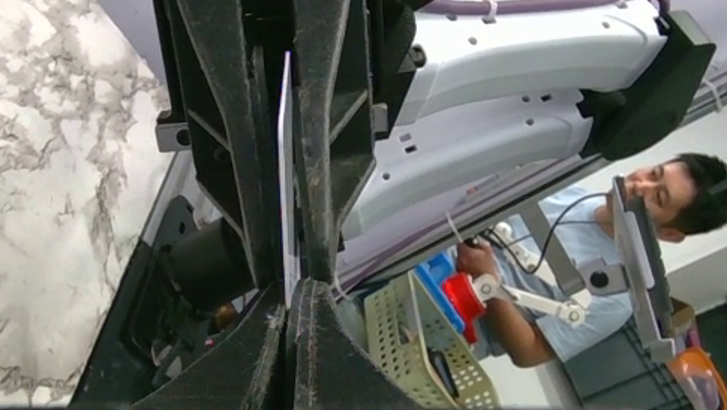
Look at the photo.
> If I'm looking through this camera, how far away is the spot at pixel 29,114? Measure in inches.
17.5 inches
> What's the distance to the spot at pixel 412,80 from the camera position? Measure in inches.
13.5 inches
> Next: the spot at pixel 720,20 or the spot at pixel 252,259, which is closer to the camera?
The spot at pixel 252,259
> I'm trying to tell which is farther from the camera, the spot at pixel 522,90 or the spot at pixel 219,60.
The spot at pixel 522,90
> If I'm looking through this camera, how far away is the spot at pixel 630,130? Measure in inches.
18.5 inches
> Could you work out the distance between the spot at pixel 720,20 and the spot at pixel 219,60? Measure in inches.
29.3 inches
